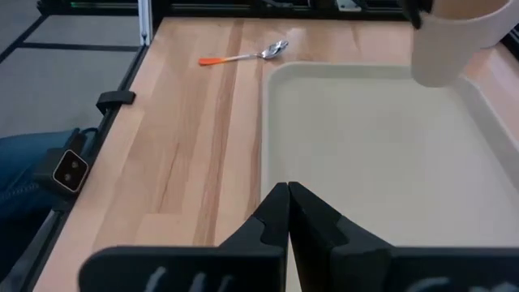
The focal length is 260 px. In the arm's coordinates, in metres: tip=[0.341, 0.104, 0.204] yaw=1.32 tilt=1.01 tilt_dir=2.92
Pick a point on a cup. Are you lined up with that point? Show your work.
Cup: pixel (462, 21)
Where the gripper would land if lowered vertically: (280, 283)
Offset right in the image ≈ 0.171 m
Offset up in the image ≈ 0.182 m
Image right, in the arm's axes = (cos(yaw), sin(yaw)) = (cos(1.32), sin(1.32)) = (0.248, 0.969)
Image up, in the arm's axes = (-sin(yaw), cos(yaw)) = (-0.969, 0.248)
Move = offset right · image right + offset up · image up = 0.171 · (0.248, 0.969) + 0.182 · (-0.969, 0.248) = (-0.134, 0.211) m
Goal = tip + move = (0.341, 0.104) + (-0.134, 0.211) = (0.207, 0.315) m
Length of the move = √((-0.134)² + 0.211²) = 0.250 m
Lined up (within 0.02 m)? 0.250 ≥ 0.02, so no
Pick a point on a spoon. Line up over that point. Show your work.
Spoon: pixel (276, 48)
Where the gripper would land if lowered vertically: (280, 283)
Offset right in the image ≈ 0.011 m
Offset up in the image ≈ 0.399 m
Image right, in the arm's axes = (cos(yaw), sin(yaw)) = (cos(1.32), sin(1.32)) = (0.248, 0.969)
Image up, in the arm's axes = (-sin(yaw), cos(yaw)) = (-0.969, 0.248)
Move = offset right · image right + offset up · image up = 0.011 · (0.248, 0.969) + 0.399 · (-0.969, 0.248) = (-0.384, 0.110) m
Goal = tip + move = (0.341, 0.104) + (-0.384, 0.110) = (-0.043, 0.214) m
Length of the move = √((-0.384)² + 0.110²) = 0.399 m
Lined up before moving (within 0.02 m)? 0.399 ≥ 0.02, so no
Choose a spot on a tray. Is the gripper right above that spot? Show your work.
Tray: pixel (397, 147)
Where the gripper would land if lowered vertically: (280, 283)
Offset right in the image ≈ 0.173 m
Offset up in the image ≈ 0.173 m
Image right, in the arm's axes = (cos(yaw), sin(yaw)) = (cos(1.32), sin(1.32)) = (0.248, 0.969)
Image up, in the arm's axes = (-sin(yaw), cos(yaw)) = (-0.969, 0.248)
Move = offset right · image right + offset up · image up = 0.173 · (0.248, 0.969) + 0.173 · (-0.969, 0.248) = (-0.125, 0.211) m
Goal = tip + move = (0.341, 0.104) + (-0.125, 0.211) = (0.216, 0.315) m
Length of the move = √((-0.125)² + 0.211²) = 0.245 m
Lined up (within 0.02 m)? 0.245 ≥ 0.02, so no
